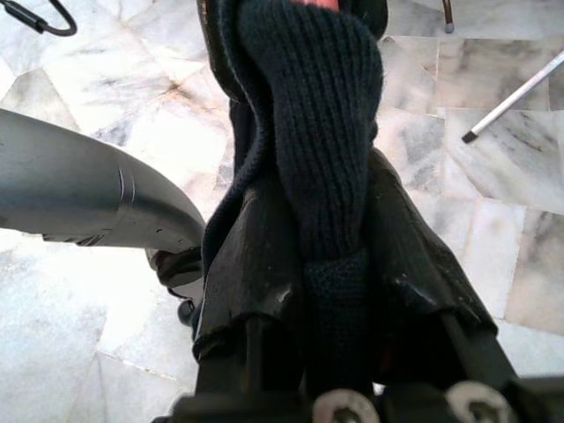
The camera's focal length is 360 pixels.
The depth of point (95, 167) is 27.4 cm.
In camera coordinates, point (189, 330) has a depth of 81.6 cm.
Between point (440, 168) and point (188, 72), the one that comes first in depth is point (440, 168).
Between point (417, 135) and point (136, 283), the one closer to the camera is point (136, 283).
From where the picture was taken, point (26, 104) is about 108.6 cm away.
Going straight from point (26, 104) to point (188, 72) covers 50.2 cm.
